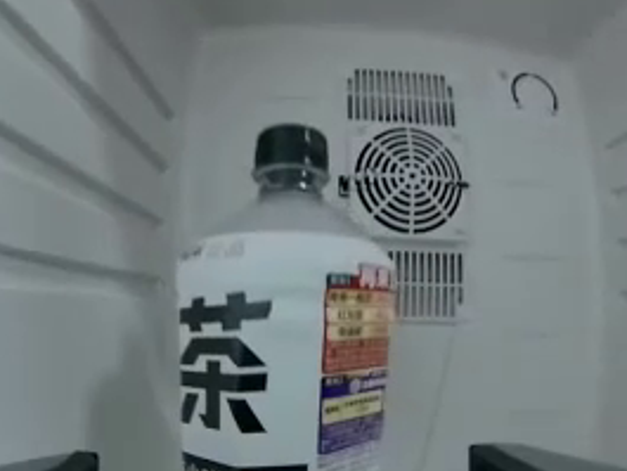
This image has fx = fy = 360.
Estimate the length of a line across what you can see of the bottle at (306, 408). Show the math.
Real size ≈ 6.8 cm
Edges: (181, 408), (384, 408)
Size in pixels = 384 - 181 = 203 px
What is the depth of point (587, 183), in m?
0.24
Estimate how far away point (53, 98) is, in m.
0.12
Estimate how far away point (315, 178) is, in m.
0.13
